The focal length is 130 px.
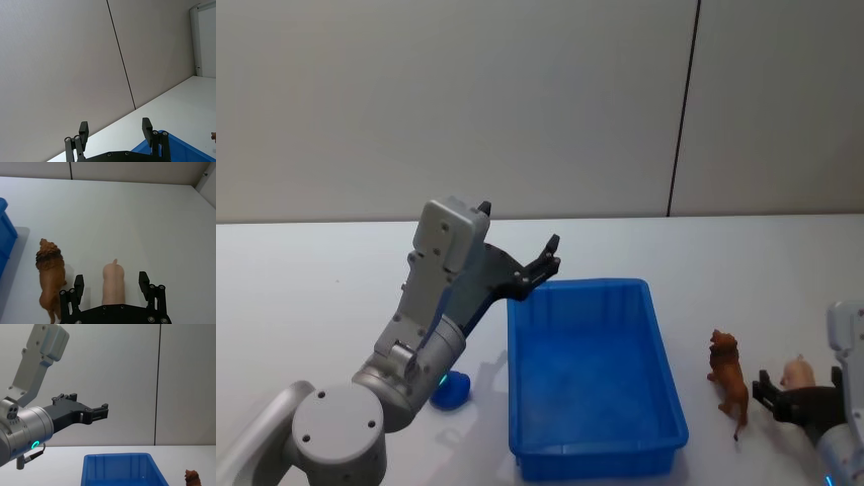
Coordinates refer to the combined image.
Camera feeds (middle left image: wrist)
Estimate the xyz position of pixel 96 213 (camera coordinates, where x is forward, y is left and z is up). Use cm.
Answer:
(32.6, 2.6, 7.4)

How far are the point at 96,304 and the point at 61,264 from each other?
78 millimetres

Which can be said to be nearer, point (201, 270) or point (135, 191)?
point (201, 270)

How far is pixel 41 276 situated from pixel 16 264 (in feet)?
0.317

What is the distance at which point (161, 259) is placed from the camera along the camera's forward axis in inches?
9.97

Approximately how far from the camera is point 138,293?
20.8 cm

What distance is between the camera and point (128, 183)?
1.434 feet

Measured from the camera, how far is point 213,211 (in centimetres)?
37.0

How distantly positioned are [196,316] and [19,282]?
270 mm

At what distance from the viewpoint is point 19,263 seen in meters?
0.223

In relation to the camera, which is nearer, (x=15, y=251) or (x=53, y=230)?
(x=15, y=251)

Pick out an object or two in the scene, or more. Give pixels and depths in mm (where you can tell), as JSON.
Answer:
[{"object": "brown doll", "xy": [50, 274], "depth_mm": 158}, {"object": "pink doll", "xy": [113, 282]}]

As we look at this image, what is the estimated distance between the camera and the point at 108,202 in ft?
1.179

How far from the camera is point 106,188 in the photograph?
40.9 centimetres

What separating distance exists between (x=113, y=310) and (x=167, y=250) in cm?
20.2

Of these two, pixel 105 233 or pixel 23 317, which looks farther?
pixel 105 233

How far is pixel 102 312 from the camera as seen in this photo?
0.354ft

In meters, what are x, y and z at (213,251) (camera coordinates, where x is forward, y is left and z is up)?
(0.275, -0.221, -0.018)
